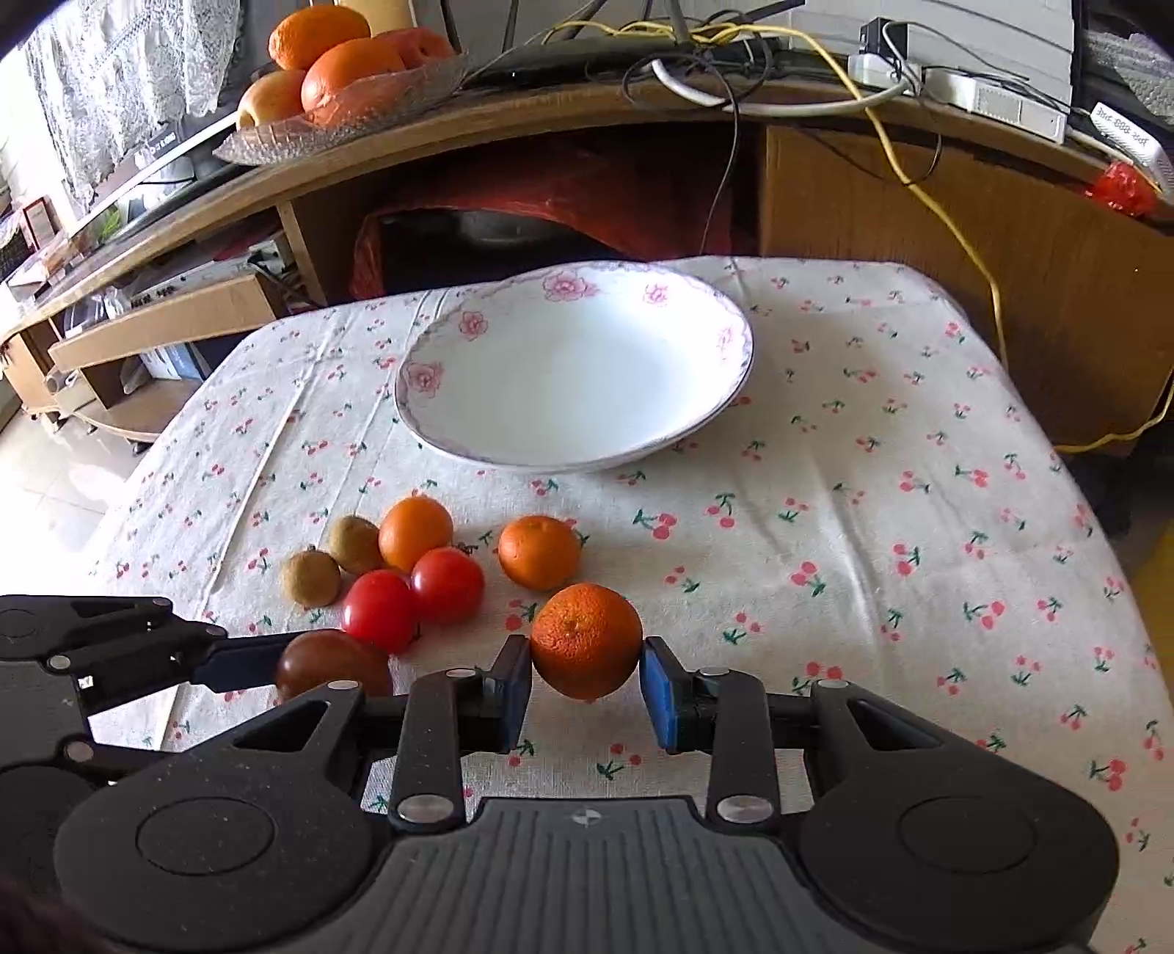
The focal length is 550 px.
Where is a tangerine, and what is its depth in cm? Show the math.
Location: (585, 638)
Endpoints: (545, 682), (627, 600)
Span in the image = √((627 - 545)² + (682 - 600)²) = 116 px
Real span ≈ 3.0 cm
Depth = focal length · real span / span in the image = 550 · 3.0 / 116 = 14.2 cm
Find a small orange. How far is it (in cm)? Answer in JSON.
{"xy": [415, 533], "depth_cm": 21.1}
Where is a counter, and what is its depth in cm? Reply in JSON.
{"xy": [880, 454], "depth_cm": 22.9}
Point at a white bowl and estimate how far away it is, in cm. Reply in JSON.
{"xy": [434, 382], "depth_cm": 27.9}
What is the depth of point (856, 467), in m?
0.228
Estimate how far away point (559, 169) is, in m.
0.406
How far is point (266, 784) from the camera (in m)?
0.052
